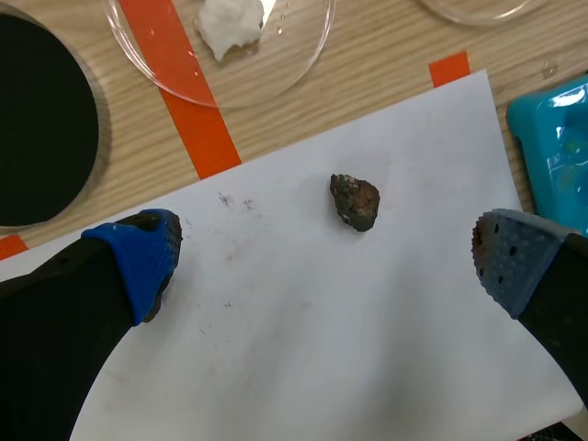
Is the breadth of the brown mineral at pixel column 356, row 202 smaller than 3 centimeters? Yes.
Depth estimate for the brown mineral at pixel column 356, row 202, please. 14.8 centimeters.
